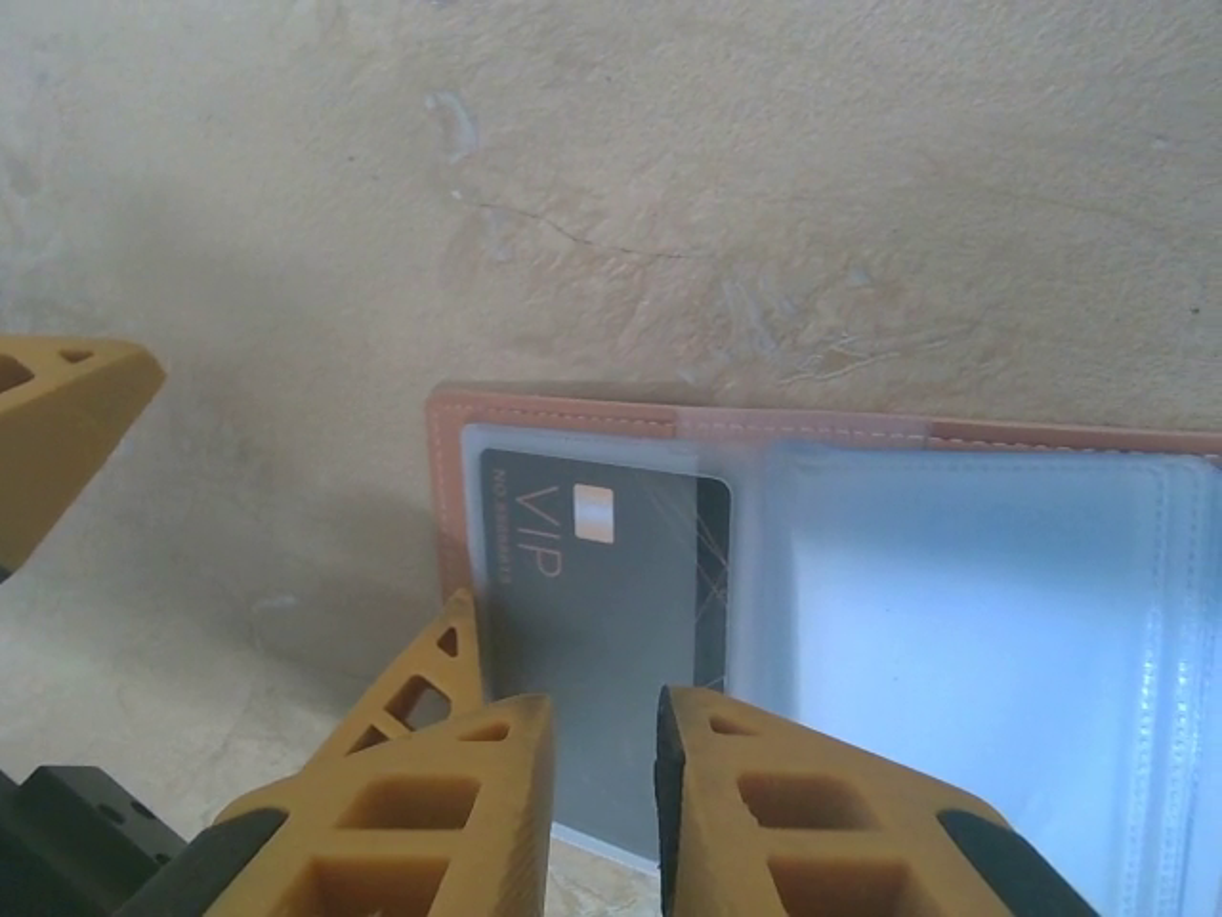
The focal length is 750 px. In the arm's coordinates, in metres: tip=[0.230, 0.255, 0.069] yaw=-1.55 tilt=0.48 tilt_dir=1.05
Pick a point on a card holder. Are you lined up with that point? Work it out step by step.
Card holder: pixel (955, 631)
Spot straight below the gripper: (725, 581)
Error right in the picture: about 0.039 m
Error up in the picture: about -0.002 m
Picture right, in the arm's axes = (cos(yaw), sin(yaw)) = (cos(-1.55), sin(-1.55)) = (0.021, -1.000)
Picture up, in the arm's axes = (-sin(yaw), cos(yaw)) = (1.000, 0.021)
Move = error right * picture right + error up * picture up = 0.039 * (0.021, -1.000) + (-0.002) * (1.000, 0.021) = (-0.001, -0.039) m
Target = tip + move = (0.230, 0.255) + (-0.001, -0.039) = (0.229, 0.216) m
Length of the move = sqrt((-0.001)^2 + (-0.039)^2) = 0.039 m
Lined up (within 0.02 m)? 0.039 >= 0.02, so no
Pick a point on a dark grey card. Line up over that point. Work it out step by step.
Dark grey card: pixel (611, 593)
Spot straight below the gripper: (725, 581)
Error right in the picture: about -0.023 m
Error up in the picture: about -0.007 m
Picture right, in the arm's axes = (cos(yaw), sin(yaw)) = (cos(-1.55), sin(-1.55)) = (0.021, -1.000)
Picture up, in the arm's axes = (-sin(yaw), cos(yaw)) = (1.000, 0.021)
Move = error right * picture right + error up * picture up = -0.023 * (0.021, -1.000) + (-0.007) * (1.000, 0.021) = (-0.007, 0.023) m
Target = tip + move = (0.230, 0.255) + (-0.007, 0.023) = (0.223, 0.278) m
Length of the move = sqrt((-0.007)^2 + 0.023^2) = 0.024 m
Lined up already (within 0.02 m)? 0.024 >= 0.02, so no
